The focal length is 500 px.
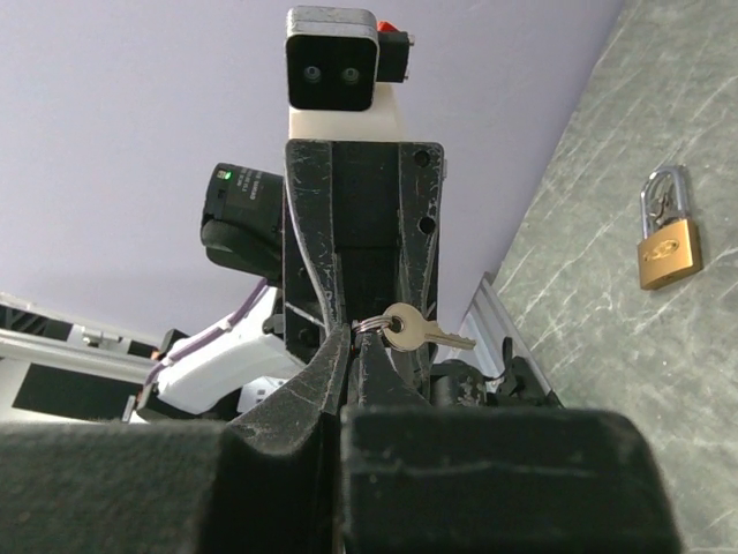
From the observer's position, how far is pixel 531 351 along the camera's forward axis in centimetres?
62.4

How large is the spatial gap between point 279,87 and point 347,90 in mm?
477

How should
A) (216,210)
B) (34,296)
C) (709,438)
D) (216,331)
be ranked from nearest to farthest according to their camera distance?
1. (216,210)
2. (709,438)
3. (216,331)
4. (34,296)

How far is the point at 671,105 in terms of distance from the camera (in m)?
0.48

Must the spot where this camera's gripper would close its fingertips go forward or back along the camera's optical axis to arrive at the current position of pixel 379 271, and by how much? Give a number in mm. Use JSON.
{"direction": "forward", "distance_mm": 81}

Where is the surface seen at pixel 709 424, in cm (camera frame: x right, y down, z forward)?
(25.3, 10.9, 36.3)

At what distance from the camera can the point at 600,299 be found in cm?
51.9

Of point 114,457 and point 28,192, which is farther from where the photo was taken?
point 28,192

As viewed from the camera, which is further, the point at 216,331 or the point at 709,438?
the point at 216,331

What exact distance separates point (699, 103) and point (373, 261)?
1.328 ft

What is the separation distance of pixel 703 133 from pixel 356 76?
0.37 metres

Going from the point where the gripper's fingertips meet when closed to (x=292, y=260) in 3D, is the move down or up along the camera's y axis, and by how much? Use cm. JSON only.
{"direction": "up", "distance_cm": 2.6}

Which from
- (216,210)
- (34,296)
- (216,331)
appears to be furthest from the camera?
(34,296)

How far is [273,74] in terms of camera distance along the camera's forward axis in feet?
2.17

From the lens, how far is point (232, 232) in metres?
0.31

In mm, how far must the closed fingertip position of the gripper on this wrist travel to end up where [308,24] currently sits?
148

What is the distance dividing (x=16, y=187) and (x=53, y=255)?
0.11 metres

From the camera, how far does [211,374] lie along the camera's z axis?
45.2 cm

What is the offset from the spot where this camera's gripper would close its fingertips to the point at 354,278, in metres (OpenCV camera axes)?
(-0.004, -0.017, 0.080)

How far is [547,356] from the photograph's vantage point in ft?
1.93

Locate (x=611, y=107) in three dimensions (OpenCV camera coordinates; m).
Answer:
(0.287, -0.200, 0.582)

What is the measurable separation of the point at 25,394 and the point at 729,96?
1.16m

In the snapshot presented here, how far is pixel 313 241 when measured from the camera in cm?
21.0

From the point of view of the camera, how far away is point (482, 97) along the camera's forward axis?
0.68m

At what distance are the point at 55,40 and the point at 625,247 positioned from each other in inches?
29.27

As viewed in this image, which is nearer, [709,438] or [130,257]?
[709,438]

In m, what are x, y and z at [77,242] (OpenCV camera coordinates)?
(-0.457, -0.053, 0.788)
